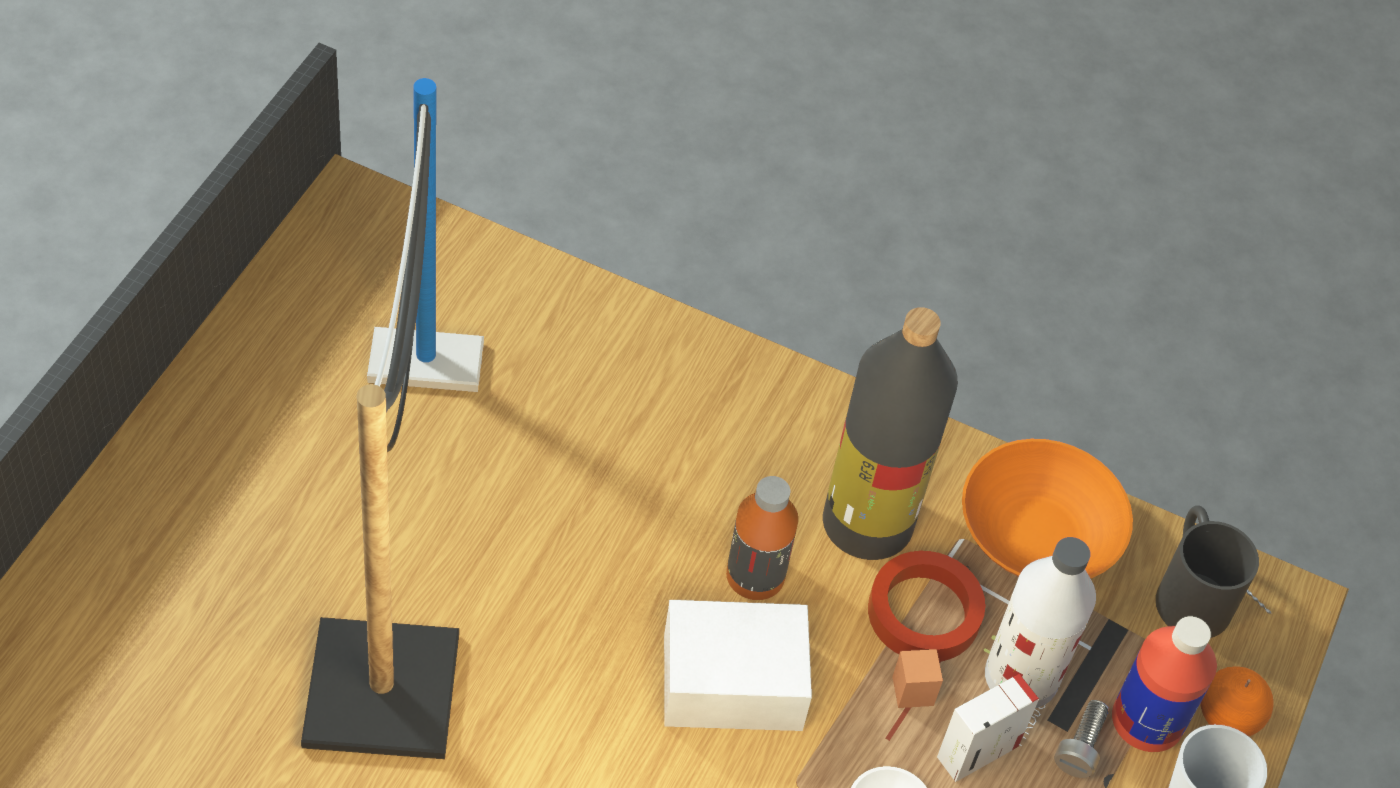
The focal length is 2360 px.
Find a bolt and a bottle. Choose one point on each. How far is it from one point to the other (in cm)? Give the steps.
Bolt: pixel (1081, 746), depth ≈ 207.5 cm
Bottle: pixel (1044, 621), depth ≈ 201.6 cm
Offset in the image plane ≈ 12.3 cm
Depth offset = 207.5 − 201.6 = 5.9 cm
Total distance = √(offset in the image plane² + depth offset²) = √(12.3² + 5.9²) = 13.6 cm
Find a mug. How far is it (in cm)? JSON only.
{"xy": [1207, 573], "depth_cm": 223.2}
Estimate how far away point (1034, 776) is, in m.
2.10
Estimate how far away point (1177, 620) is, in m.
2.19
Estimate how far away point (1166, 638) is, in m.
2.04
